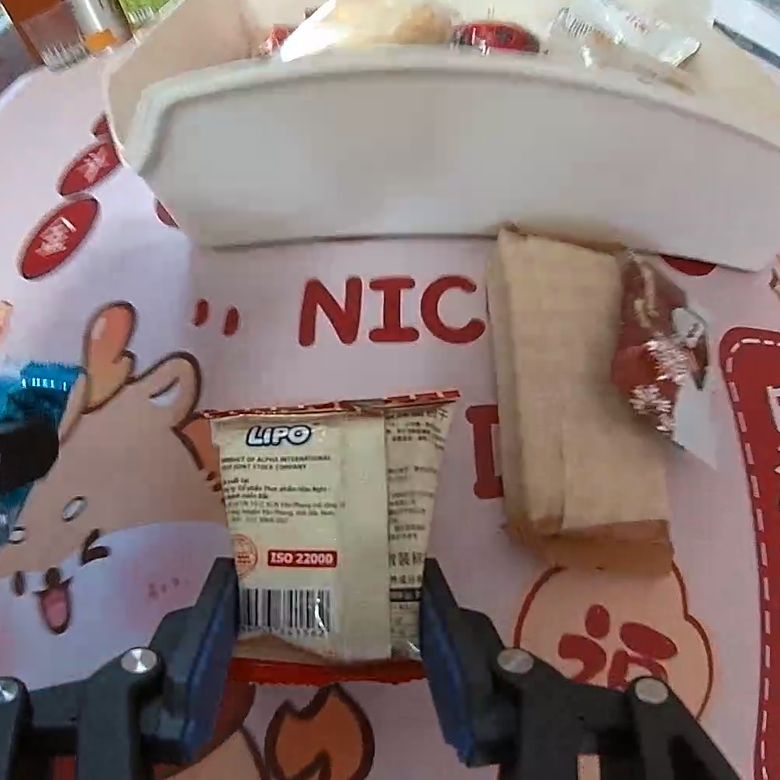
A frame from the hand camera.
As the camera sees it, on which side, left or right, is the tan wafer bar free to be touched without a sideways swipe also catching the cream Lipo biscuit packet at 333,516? Right
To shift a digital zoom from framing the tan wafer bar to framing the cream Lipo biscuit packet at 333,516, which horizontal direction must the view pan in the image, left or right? Left
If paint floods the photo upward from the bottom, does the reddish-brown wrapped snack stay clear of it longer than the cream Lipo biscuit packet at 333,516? Yes
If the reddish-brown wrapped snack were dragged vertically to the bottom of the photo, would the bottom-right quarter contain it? Yes
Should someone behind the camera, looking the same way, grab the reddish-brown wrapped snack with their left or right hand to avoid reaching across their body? Right
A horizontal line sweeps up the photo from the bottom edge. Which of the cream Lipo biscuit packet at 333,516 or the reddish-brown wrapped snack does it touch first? The cream Lipo biscuit packet
